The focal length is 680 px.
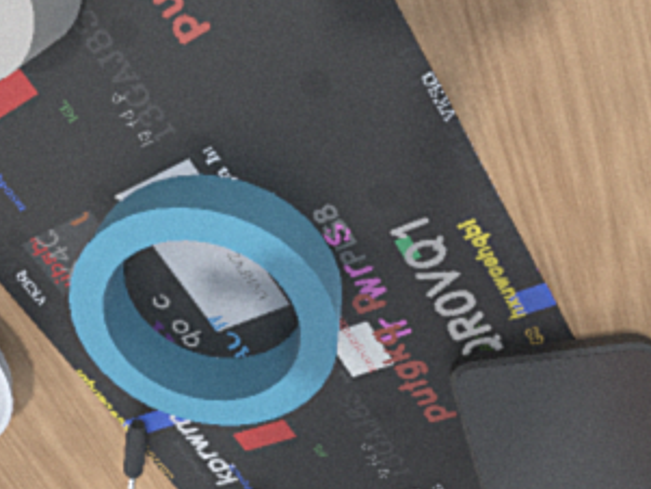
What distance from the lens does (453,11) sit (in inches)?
8.25

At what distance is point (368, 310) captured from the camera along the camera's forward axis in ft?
0.90

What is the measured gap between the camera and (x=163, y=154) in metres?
0.24

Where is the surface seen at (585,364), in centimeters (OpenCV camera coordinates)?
(9.1, 4.2, 26.8)

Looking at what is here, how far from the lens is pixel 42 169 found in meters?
0.25

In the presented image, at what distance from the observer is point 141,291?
278 millimetres

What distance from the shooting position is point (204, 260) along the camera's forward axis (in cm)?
26.7

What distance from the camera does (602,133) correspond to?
22.9 cm

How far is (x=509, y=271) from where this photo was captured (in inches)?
10.18

